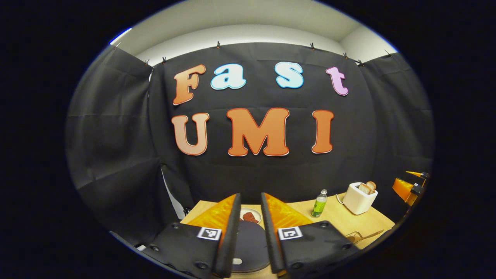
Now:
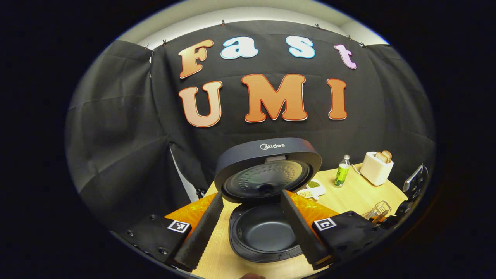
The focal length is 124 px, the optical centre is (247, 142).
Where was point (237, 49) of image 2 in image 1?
[226, 79]
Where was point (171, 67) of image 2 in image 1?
[167, 90]
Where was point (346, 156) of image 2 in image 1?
[324, 191]
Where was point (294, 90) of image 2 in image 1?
[277, 125]
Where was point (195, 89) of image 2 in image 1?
[185, 118]
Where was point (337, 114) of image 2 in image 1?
[321, 148]
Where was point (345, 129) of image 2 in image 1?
[329, 162]
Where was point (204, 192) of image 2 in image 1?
[190, 210]
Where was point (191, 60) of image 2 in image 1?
[184, 87]
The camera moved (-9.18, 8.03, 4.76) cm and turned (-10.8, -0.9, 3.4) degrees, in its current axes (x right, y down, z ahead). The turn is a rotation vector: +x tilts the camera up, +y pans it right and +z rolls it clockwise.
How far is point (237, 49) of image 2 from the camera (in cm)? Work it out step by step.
Same point in image 1: (226, 79)
Lens distortion: too large to triangulate
Depth by eye ≈ 55.7 cm
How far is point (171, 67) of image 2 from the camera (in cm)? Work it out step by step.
Same point in image 1: (167, 90)
Lens distortion: too large to triangulate
Depth by eye ≈ 63.4 cm
